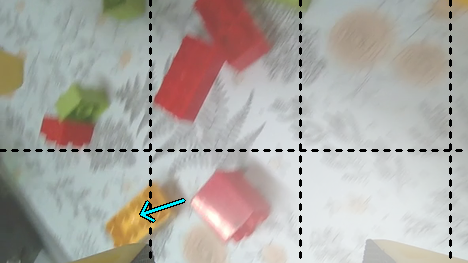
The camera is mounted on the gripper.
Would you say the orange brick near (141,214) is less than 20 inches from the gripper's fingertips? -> Yes
